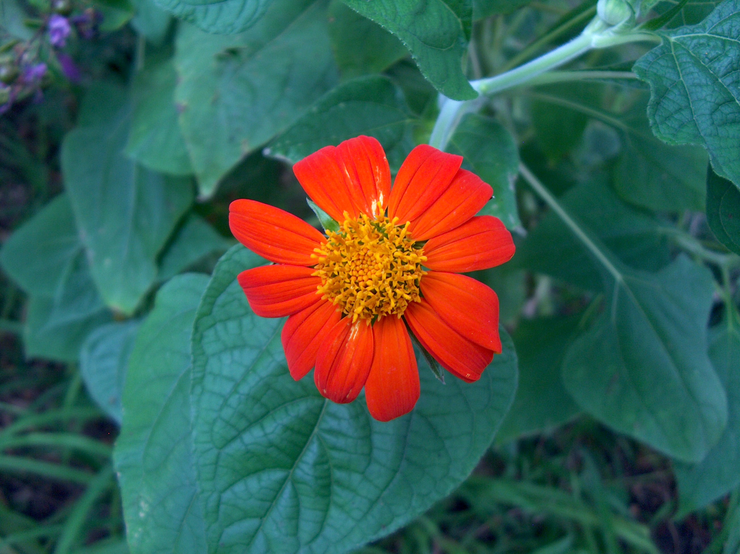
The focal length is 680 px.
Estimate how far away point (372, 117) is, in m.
0.193
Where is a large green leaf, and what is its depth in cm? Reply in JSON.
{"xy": [644, 344], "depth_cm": 22.8}
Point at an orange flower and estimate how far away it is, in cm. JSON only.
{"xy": [377, 272], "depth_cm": 15.6}
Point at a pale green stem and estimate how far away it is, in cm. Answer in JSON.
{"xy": [527, 75], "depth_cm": 18.7}
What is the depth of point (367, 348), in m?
0.156
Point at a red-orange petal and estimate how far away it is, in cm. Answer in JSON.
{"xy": [391, 372], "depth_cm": 15.3}
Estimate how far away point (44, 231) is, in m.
0.316
